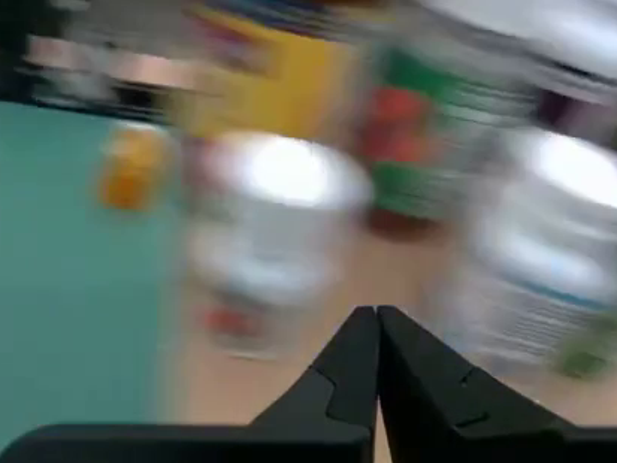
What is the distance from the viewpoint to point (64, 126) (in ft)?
1.532

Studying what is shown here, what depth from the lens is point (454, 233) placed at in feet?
0.782

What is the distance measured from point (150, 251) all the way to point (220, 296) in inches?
10.04

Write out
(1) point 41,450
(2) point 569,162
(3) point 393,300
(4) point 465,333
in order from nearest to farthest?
(1) point 41,450 < (2) point 569,162 < (4) point 465,333 < (3) point 393,300

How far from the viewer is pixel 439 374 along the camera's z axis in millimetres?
70

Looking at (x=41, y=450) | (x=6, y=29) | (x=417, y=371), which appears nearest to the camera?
(x=41, y=450)

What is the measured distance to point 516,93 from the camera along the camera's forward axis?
184 millimetres

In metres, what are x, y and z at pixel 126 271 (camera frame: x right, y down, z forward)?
(-0.136, 0.030, 0.365)

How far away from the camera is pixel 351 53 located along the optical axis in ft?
0.532

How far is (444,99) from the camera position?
7.08 inches

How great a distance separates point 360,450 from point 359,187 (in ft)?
0.609

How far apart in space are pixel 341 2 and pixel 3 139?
1.302 feet

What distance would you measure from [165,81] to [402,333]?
529mm

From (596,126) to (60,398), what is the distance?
318mm

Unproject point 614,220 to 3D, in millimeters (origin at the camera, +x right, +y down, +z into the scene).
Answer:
(85, -3, 130)

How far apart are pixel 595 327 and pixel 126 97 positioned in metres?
0.481

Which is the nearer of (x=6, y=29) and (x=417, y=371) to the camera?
(x=417, y=371)

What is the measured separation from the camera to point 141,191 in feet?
1.313

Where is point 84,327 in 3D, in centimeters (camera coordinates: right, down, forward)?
(-14.8, 6.4, 32.3)

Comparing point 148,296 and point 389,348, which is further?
point 148,296

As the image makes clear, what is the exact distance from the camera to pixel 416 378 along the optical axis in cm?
7.0

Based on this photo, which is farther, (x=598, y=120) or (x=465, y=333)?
(x=598, y=120)

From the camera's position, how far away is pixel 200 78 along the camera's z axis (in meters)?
0.169
